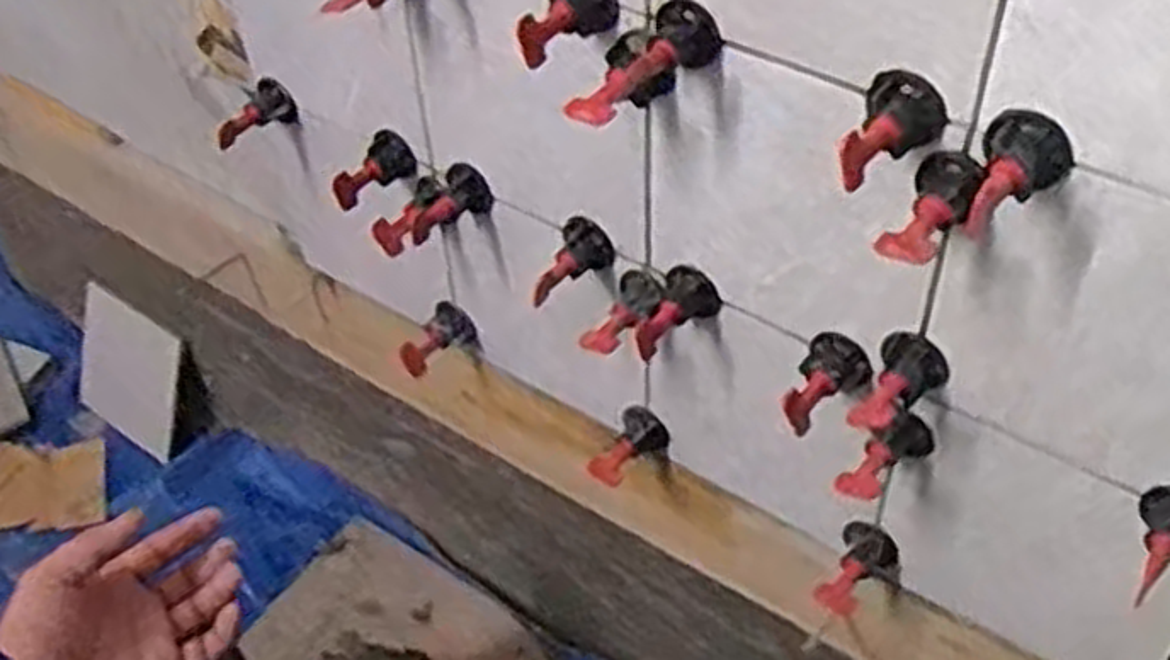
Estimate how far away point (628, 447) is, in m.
0.692
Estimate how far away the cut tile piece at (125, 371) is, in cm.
124.1
